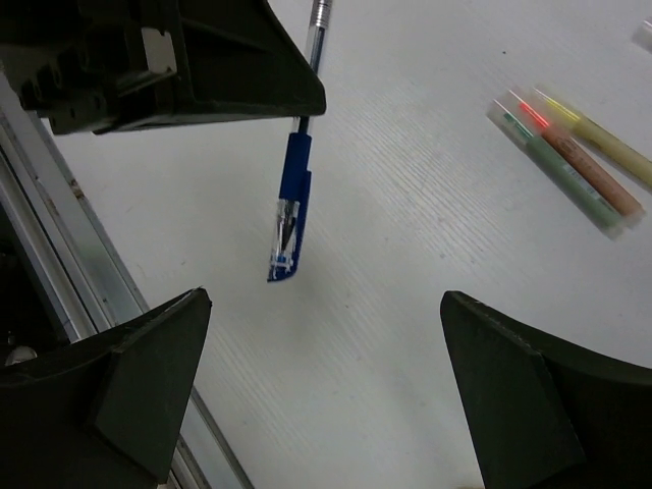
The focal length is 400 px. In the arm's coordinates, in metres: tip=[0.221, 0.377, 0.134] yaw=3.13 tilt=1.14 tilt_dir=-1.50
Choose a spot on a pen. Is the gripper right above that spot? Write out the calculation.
Pen: at (503, 111)
Going straight down, the gripper lands at: (362, 324)
Offset right in the picture ≈ 0.108 m
Offset up in the picture ≈ 0.148 m
Picture right, in the arm's axes = (cos(yaw), sin(yaw)) = (cos(3.13), sin(3.13)) = (-1.000, 0.012)
Picture up, in the arm's axes = (-sin(yaw), cos(yaw)) = (-0.012, -1.000)
Move = offset right × picture right + offset up × picture up = 0.108 × (-1.000, 0.012) + 0.148 × (-0.012, -1.000) = (-0.110, -0.147) m
Goal = tip + move = (0.221, 0.377) + (-0.110, -0.147) = (0.111, 0.230) m
Distance to move = √((-0.110)² + (-0.147)²) = 0.184 m
Lined up (within 0.02 m)? 0.184 ≥ 0.02, so no
